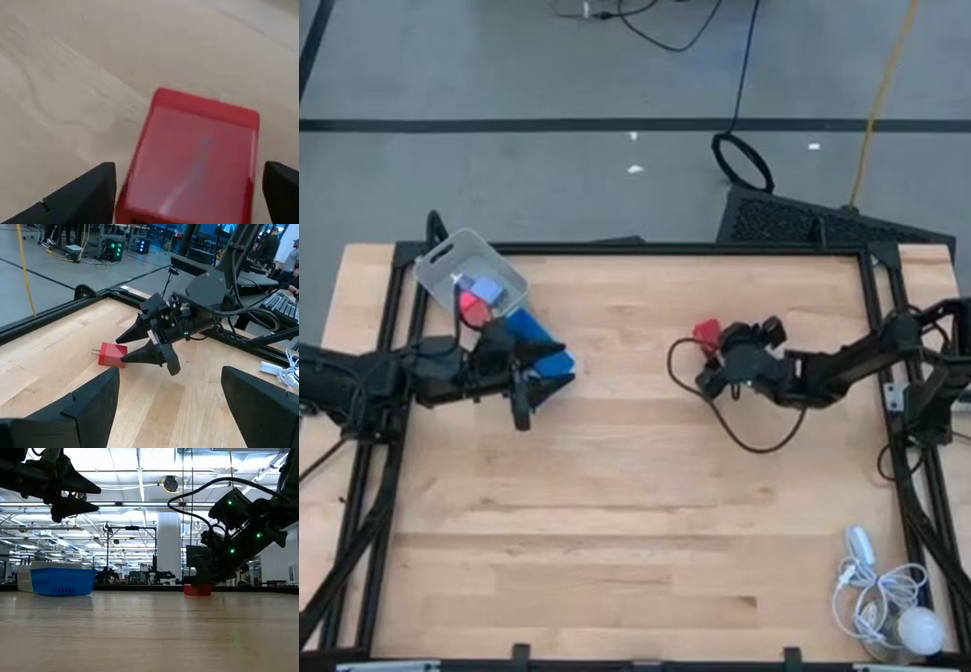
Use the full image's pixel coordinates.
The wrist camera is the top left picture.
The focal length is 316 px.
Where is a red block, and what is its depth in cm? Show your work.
Location: (188, 173)
Opposite edges: (133, 158), (252, 189)
Apparent size = √((252 − 133)² + (189 − 158)²) = 123 px
Actual size ≈ 4.3 cm
Depth = focal length × actual size / apparent size = 316 × 4.3 / 123 = 11.0 cm
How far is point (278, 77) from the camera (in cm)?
18.2
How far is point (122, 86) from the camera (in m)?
0.167
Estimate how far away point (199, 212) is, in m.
0.101
